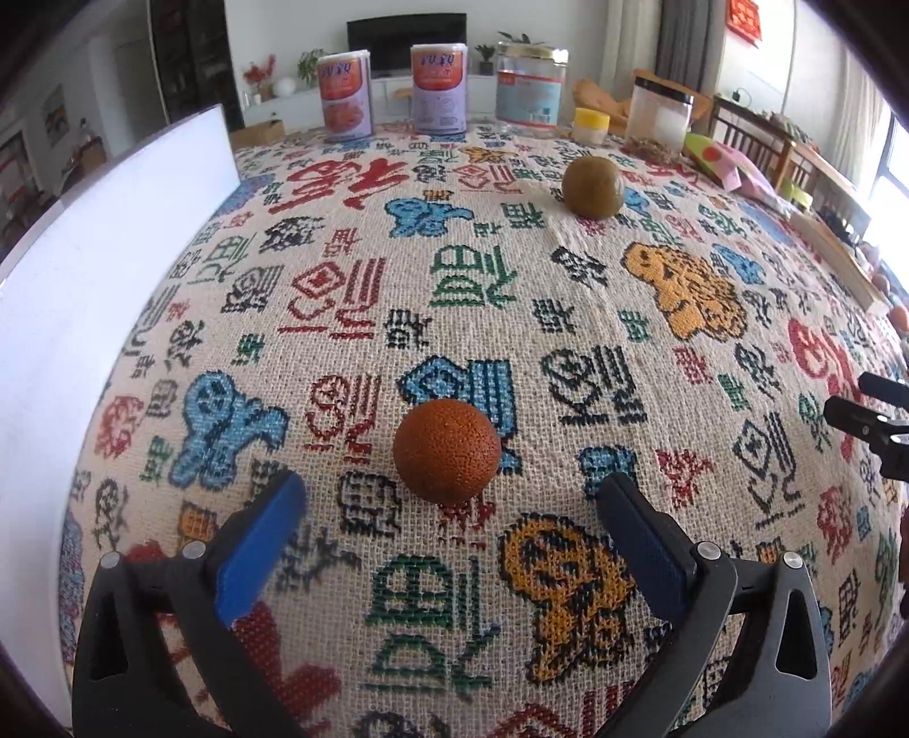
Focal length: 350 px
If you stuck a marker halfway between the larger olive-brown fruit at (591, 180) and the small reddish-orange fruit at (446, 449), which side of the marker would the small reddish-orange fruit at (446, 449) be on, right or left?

Left

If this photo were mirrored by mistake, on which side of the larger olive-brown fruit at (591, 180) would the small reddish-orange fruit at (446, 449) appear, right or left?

Right

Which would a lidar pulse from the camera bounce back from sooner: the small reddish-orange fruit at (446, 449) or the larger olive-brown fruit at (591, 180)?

The small reddish-orange fruit

